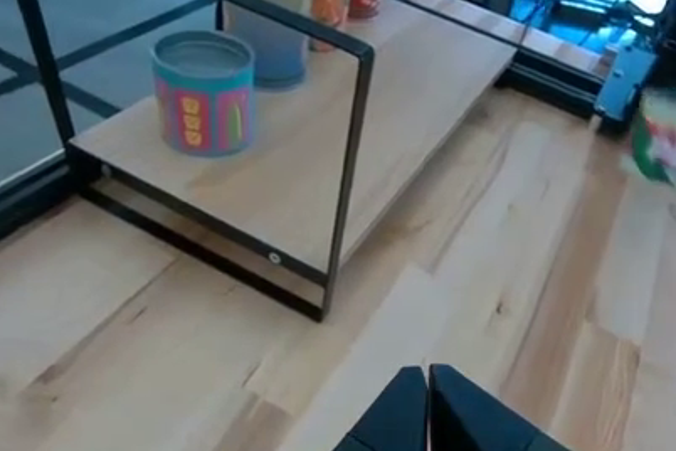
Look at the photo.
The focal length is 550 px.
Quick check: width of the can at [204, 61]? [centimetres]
5.9 cm

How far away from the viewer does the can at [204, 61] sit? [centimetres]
34.8 cm

